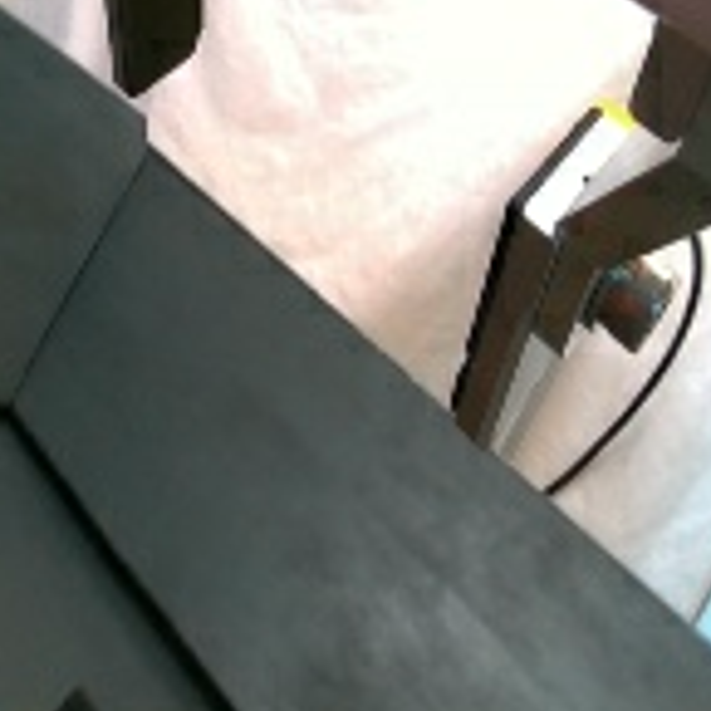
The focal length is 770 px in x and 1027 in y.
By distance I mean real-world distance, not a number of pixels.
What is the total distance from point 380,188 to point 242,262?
14.9 centimetres

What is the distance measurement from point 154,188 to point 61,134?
0.083 meters

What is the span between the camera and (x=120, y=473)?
43.3cm

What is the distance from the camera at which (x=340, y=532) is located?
1.407 ft

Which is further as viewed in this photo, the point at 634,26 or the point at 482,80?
the point at 482,80

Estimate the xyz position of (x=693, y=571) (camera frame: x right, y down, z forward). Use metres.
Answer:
(0.210, 0.102, 0.510)

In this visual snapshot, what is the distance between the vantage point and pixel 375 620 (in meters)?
0.402

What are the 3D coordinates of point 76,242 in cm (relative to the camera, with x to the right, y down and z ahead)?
(-19.6, -6.0, 51.9)

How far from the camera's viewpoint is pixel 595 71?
0.592 m

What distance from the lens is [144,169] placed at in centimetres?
59.4

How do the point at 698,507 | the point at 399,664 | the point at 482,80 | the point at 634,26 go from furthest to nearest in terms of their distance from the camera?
the point at 482,80 > the point at 634,26 > the point at 698,507 > the point at 399,664

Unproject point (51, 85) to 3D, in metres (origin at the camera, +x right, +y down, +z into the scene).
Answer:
(-0.212, -0.142, 0.515)

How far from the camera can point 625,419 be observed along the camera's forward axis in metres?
0.533

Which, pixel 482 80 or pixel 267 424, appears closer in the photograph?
pixel 267 424

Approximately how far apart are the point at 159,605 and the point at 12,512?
0.281 feet

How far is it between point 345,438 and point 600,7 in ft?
1.073

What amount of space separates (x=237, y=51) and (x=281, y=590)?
0.443 metres

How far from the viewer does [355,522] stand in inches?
17.06

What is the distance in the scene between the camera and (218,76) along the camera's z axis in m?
0.719

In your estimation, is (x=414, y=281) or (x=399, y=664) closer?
(x=399, y=664)

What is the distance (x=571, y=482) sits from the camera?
0.551 metres

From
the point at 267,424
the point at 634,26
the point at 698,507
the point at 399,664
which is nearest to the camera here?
the point at 399,664

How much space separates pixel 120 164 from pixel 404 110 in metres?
0.234
